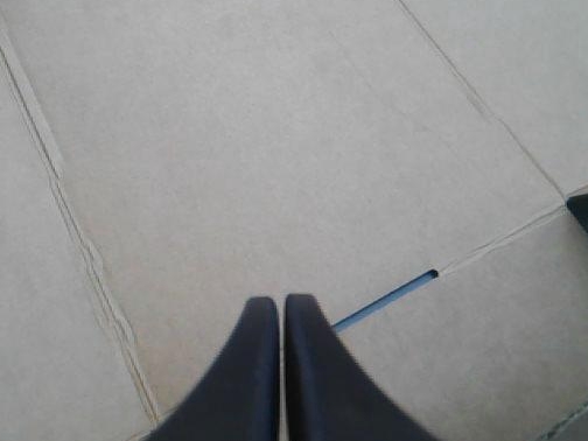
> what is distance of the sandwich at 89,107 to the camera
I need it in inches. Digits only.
no sandwich in view
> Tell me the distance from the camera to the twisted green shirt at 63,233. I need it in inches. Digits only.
no twisted green shirt in view
